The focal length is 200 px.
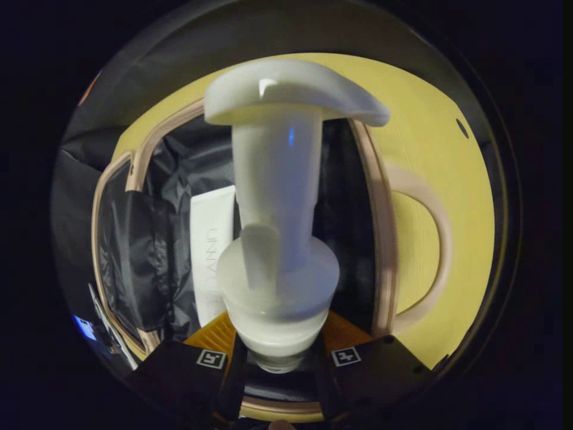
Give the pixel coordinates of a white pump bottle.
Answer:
[276, 239]

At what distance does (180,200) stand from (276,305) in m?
0.207

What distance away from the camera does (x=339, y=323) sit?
91 mm

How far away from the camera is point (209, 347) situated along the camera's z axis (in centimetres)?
6.6

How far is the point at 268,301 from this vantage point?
5.9 centimetres

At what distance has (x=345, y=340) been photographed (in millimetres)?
73

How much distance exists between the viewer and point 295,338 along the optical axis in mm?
65

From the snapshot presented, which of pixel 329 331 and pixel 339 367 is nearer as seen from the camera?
pixel 339 367

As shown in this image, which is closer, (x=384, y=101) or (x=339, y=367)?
(x=339, y=367)

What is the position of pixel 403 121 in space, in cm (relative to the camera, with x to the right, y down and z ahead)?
(19.6, -18.1, 24.7)

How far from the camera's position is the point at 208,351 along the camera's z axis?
0.199 ft

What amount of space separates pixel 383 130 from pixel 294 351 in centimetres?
31.8

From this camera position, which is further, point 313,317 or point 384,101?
point 384,101

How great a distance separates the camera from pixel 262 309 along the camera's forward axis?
0.058 metres

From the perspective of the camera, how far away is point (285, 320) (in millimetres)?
58

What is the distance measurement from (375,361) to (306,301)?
46mm

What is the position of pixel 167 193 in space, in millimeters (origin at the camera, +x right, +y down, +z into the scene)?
(-149, -34, 214)
